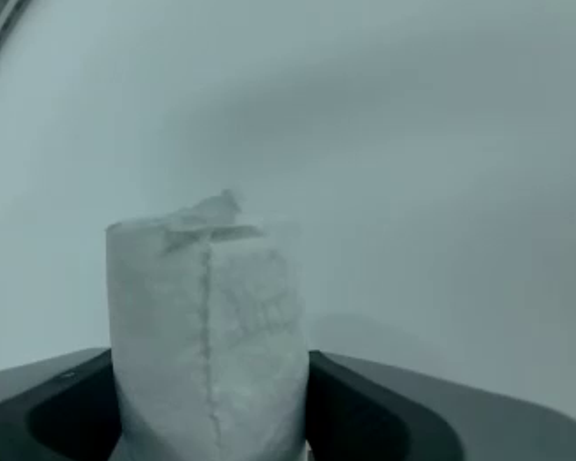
Point (92, 131) is how far from point (437, 78)?
1: 22.5 cm 2: 9.9 cm 3: 33.8 cm 4: 15.0 cm
Answer: 3
What's the distance to point (290, 119) from the camera position?
1: 8.2 cm 2: 1.8 cm 3: 3.9 cm 4: 17.4 cm
Answer: 4
What depth does the camera see point (92, 131) at?
1: 11.5 cm 2: 24.8 cm
Answer: 2
What's the range from the camera to point (373, 108)?
1: 15.8 cm 2: 10.3 cm
Answer: 1
How far back from the lens is point (317, 246)?
1: 31.4 cm 2: 16.2 cm
Answer: 2
